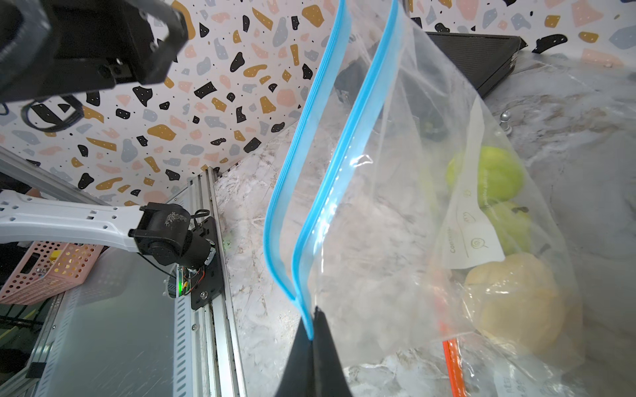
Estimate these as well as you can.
### Camera-to-point 262,41 range? I need it in mm.
578

### Point 66,321 — depth? I need it in mm.
578

### Need depth of point 294,318 from the camera. I need it in mm.
342

### Please tell me the depth of point 377,350 as seen from the camera. I need it in mm.
277

### Find the depth of point 509,136. I need it in mm.
356

### what depth is point 130,25 at
I need it in mm.
161

